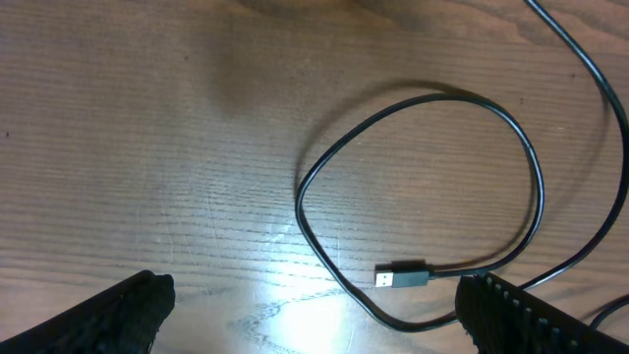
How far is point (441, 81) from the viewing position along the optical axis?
0.678 ft

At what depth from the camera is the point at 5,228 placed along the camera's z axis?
200 mm

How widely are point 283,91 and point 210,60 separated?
46mm

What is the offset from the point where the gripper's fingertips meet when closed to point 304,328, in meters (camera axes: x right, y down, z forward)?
(-0.009, 0.083, 0.151)

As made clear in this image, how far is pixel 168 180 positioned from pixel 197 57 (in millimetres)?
78

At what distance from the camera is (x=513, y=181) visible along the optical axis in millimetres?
232

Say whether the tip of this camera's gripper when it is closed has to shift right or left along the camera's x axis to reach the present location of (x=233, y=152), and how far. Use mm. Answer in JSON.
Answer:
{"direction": "left", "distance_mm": 53}

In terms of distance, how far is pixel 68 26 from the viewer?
175 millimetres

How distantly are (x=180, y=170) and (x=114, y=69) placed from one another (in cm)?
6.9

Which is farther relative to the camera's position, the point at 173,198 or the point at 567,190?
the point at 567,190

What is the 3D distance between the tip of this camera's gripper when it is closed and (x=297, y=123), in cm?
12.9

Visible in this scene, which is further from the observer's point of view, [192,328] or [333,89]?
[192,328]

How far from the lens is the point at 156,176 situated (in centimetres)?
20.2

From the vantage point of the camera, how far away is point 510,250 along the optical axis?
9.78 inches

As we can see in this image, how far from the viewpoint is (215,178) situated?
0.679 feet

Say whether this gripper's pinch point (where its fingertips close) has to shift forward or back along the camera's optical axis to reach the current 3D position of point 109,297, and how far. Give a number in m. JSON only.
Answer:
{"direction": "back", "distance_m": 0.021}

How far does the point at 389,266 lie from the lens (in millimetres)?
240

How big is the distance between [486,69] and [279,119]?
139mm

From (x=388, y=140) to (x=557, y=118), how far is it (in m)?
0.12

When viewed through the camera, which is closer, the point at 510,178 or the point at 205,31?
the point at 205,31

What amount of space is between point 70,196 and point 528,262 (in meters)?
0.33

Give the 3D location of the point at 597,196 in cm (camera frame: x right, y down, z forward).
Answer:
(21.6, 1.4, 24.4)

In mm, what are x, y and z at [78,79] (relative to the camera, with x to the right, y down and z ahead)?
(-138, -57, 182)

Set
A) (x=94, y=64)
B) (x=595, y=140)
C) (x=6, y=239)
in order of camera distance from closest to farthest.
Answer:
(x=94, y=64) → (x=6, y=239) → (x=595, y=140)

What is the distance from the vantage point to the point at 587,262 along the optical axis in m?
0.26

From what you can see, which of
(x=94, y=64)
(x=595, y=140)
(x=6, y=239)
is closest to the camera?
(x=94, y=64)

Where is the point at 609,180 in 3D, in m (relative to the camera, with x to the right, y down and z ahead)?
(0.224, 0.002, 0.241)
